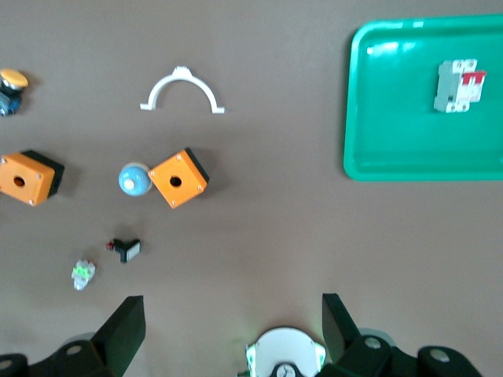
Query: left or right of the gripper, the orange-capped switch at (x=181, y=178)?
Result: left
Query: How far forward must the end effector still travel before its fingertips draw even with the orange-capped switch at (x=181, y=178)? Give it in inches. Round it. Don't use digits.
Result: fifteen inches
